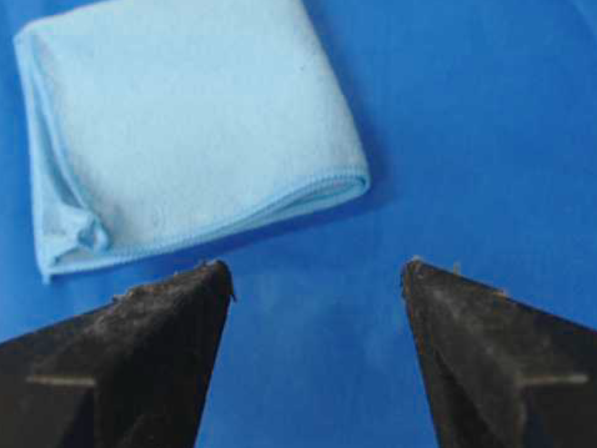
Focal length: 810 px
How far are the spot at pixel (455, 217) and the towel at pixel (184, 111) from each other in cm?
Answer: 13.1
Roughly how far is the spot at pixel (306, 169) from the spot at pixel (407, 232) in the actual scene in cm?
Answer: 5.1
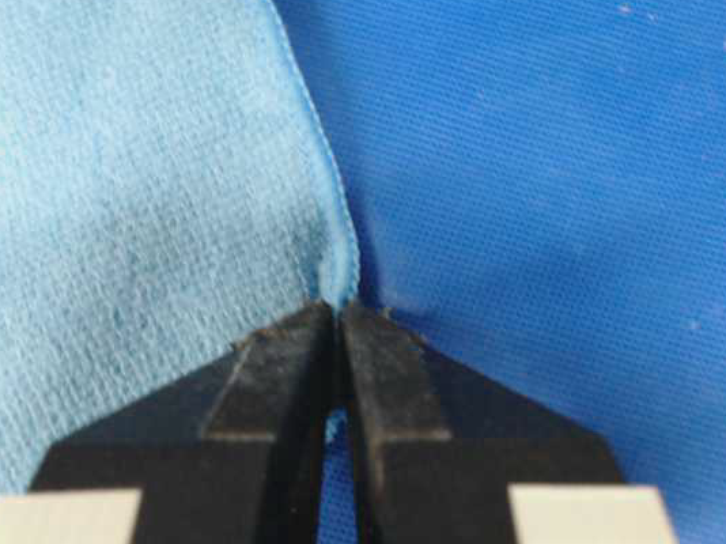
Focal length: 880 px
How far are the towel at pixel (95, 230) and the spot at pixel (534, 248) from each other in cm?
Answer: 8.1
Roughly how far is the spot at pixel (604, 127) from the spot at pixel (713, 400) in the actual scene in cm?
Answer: 5.3
